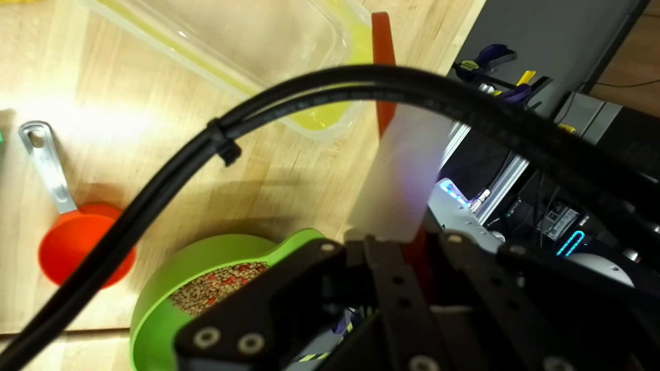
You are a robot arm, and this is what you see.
Prompt: Is the lunch box near <322, 118> or is the spot at <69, 81> the farther one from the camera?
Response: the lunch box near <322, 118>

Prompt: How far from the camera would you say the spot at <646, 26> is?
Response: 230.2 centimeters

Prompt: What's nearer the camera in this picture, the spot at <134, 281> or the spot at <532, 351>?
Response: the spot at <532, 351>

